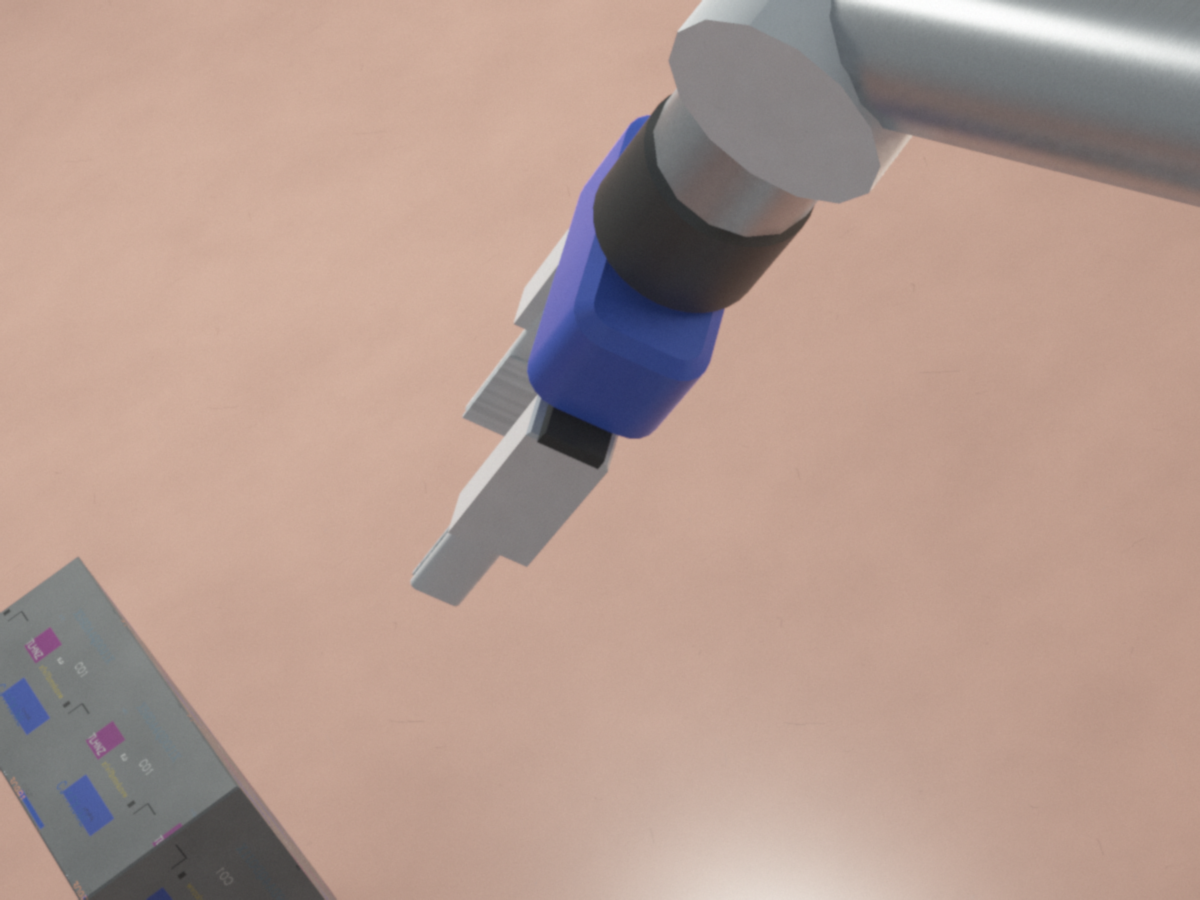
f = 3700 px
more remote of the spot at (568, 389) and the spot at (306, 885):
the spot at (306, 885)
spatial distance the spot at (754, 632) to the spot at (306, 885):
28 cm
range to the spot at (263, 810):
130 cm
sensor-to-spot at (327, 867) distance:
146 cm
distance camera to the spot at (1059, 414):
147 cm
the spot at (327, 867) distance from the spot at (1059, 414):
34 cm
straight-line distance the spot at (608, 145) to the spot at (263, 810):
52 cm
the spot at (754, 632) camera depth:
145 cm
